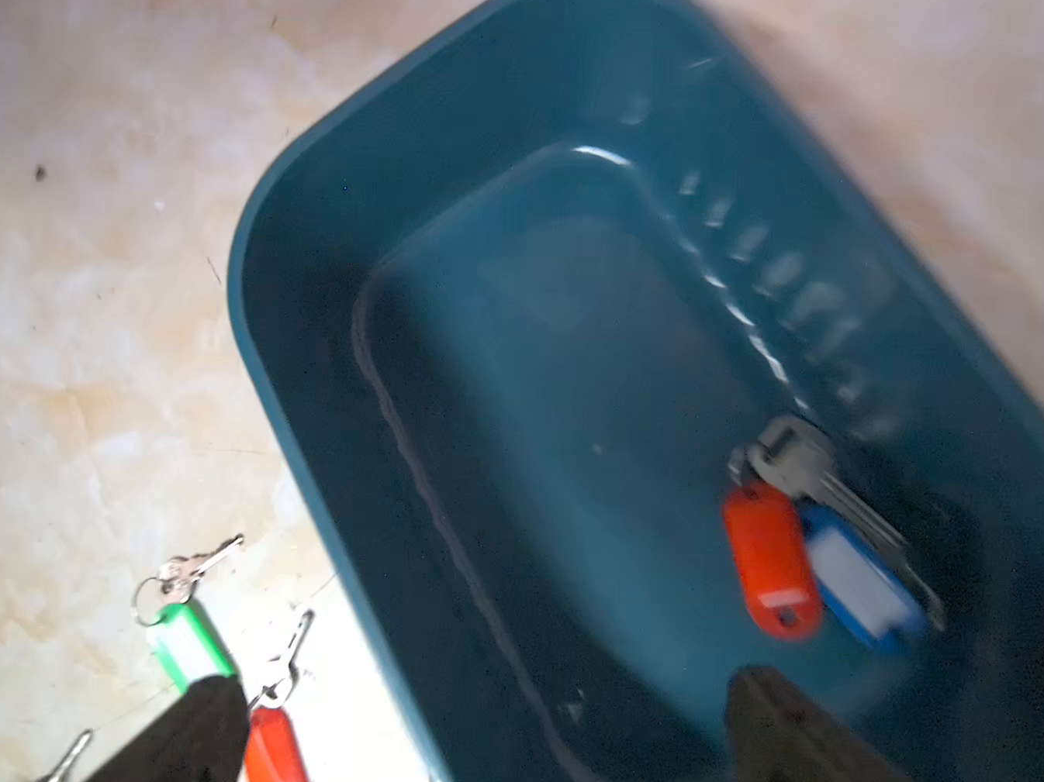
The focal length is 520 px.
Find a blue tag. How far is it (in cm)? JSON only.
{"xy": [862, 582], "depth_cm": 17.2}
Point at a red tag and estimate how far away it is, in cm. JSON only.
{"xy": [766, 557], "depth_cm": 17.3}
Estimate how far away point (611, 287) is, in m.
0.205
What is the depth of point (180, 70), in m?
0.265
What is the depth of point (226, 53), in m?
0.262
